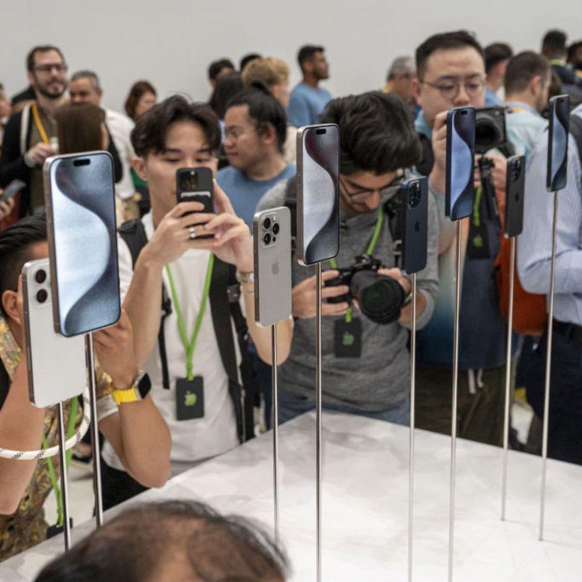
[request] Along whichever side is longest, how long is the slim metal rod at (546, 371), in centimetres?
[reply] 48 cm
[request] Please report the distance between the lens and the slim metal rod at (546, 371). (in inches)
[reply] 78 in
